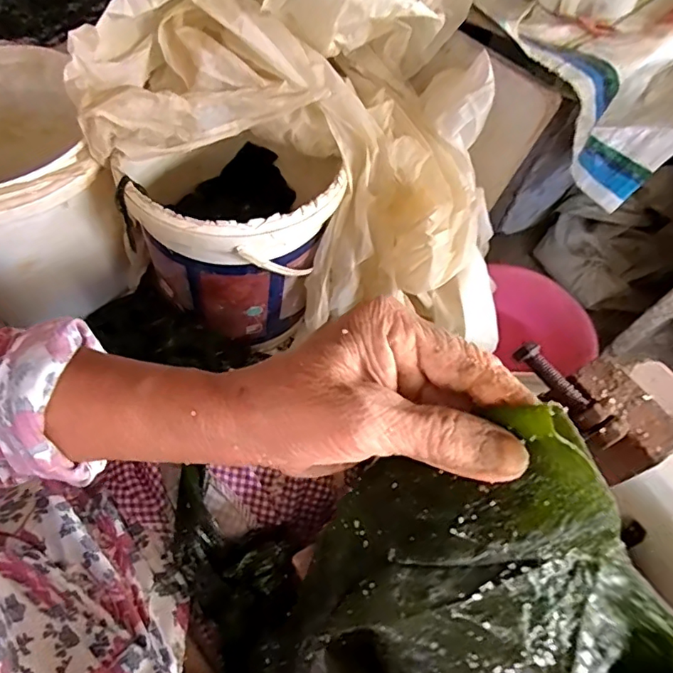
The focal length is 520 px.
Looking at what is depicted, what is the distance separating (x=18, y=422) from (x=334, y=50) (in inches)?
25.38

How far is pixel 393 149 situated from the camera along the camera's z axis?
657mm

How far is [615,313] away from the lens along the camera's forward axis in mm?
1022

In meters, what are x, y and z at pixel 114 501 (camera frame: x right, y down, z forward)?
(-0.169, 0.124, 0.376)

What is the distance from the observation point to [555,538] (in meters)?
0.185

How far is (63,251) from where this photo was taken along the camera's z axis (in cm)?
68.6

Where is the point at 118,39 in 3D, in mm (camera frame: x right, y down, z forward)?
(-271, -367, 603)

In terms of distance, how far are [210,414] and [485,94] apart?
1.979 ft

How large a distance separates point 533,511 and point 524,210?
0.932 metres

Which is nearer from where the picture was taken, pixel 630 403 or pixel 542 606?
pixel 542 606

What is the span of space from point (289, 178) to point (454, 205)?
0.340 metres

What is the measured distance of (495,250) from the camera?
110.2cm

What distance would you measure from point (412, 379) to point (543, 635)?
9.2 cm

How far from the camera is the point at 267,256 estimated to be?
0.626 m

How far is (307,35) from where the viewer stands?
68.4cm

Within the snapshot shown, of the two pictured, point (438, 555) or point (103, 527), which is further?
point (103, 527)

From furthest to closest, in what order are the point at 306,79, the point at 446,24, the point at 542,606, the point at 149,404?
1. the point at 446,24
2. the point at 306,79
3. the point at 149,404
4. the point at 542,606

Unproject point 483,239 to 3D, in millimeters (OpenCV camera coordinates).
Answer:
(211, -146, 812)

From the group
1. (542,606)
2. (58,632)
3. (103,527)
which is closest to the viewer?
(542,606)

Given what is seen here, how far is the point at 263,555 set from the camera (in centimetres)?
36.7

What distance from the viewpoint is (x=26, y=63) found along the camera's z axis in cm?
68.1

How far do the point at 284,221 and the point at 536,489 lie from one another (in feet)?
1.551

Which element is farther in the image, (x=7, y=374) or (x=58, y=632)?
(x=58, y=632)
